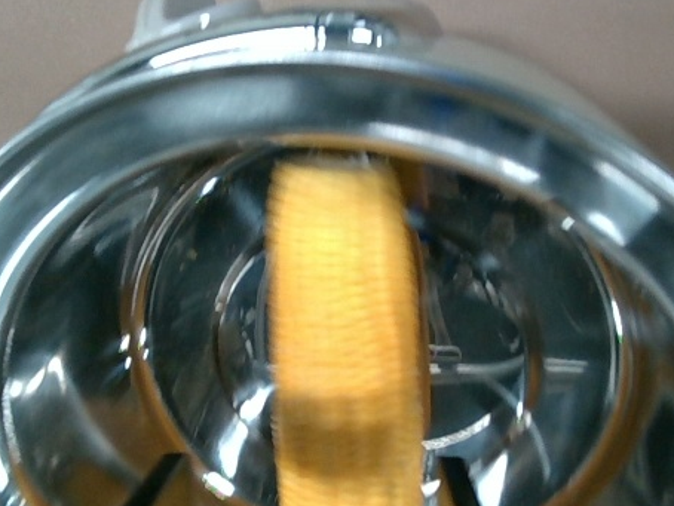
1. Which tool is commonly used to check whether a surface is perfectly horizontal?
A spirit level is commonly used to check whether a surface is horizontal.
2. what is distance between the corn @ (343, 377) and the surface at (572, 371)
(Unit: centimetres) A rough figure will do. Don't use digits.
Ten centimetres
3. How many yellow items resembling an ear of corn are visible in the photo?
There is one yellow item resembling an ear of corn.
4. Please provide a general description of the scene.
A yellow object resembling an ear of corn appears, slightly blurred, in front of the interior of a shiny, round metal container. The container reflects its surroundings and rests against a plain brownish background. Dark tips, probably belonging to a gripper, are visible at the lower edge.
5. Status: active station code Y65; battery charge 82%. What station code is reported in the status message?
The station code is Y65.
